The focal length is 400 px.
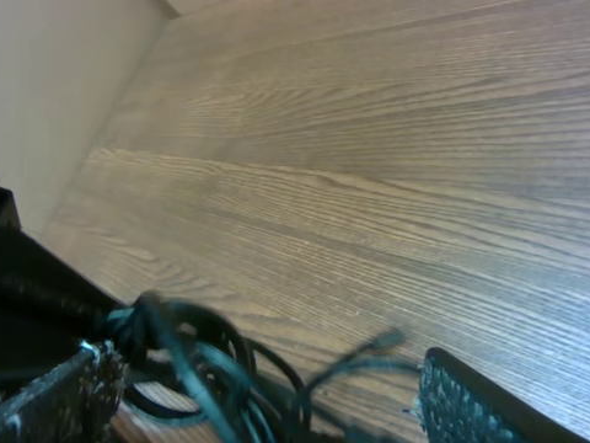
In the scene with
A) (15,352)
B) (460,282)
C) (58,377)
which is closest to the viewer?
(58,377)

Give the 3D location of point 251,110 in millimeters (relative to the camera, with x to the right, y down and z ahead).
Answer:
(-66, -167, 594)

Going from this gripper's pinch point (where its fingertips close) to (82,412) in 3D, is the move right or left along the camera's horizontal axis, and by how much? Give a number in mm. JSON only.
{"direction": "left", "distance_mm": 34}

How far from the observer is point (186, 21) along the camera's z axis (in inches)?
35.96

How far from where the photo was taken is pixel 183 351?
13.4 centimetres

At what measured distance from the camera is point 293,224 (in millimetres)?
446

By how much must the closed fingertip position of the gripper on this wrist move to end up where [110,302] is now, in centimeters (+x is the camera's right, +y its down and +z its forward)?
(-6.1, -0.6, 4.5)

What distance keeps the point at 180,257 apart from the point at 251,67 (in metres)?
0.33

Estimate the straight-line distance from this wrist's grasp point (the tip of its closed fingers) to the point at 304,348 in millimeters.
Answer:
290

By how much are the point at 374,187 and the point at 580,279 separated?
187 mm

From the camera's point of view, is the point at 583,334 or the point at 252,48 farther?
the point at 252,48

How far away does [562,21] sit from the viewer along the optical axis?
1.220 feet

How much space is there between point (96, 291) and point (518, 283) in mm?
284

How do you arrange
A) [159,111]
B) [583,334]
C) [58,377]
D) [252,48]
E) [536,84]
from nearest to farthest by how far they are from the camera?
[58,377] → [583,334] → [536,84] → [252,48] → [159,111]

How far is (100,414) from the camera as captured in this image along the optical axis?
0.258 ft

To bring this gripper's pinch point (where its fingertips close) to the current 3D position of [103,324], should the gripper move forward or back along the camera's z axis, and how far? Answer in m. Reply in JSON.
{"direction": "forward", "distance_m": 0.039}

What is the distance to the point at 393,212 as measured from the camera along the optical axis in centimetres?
38.3

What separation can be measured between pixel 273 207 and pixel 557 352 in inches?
11.98

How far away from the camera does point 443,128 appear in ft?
1.29

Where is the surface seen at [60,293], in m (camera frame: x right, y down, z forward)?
(-0.078, 0.024, 0.129)

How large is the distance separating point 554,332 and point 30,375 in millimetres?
300

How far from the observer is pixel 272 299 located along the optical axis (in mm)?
418

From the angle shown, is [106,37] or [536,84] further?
[106,37]

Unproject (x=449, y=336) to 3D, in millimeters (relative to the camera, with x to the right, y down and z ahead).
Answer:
(117, 87, 308)

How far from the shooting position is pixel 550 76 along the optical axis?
1.161ft

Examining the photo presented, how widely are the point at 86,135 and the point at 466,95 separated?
32.94 inches
